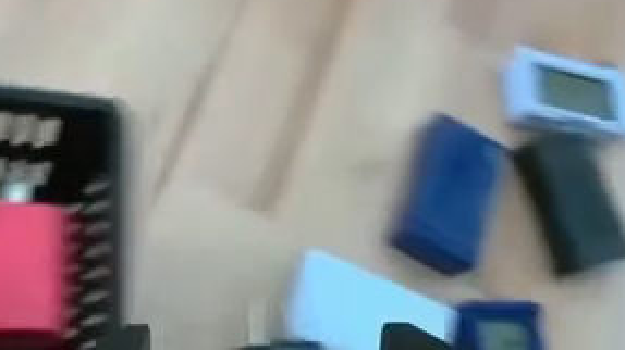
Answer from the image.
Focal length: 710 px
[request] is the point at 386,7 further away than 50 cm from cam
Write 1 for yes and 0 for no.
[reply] 0
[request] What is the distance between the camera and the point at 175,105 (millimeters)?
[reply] 275 mm
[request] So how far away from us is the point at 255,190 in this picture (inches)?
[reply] 10.9 in
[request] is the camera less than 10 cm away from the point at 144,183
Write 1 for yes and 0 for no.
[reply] 0
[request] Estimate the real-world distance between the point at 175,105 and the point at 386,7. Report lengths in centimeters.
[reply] 12.2 cm
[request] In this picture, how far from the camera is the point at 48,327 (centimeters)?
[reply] 18.6 cm
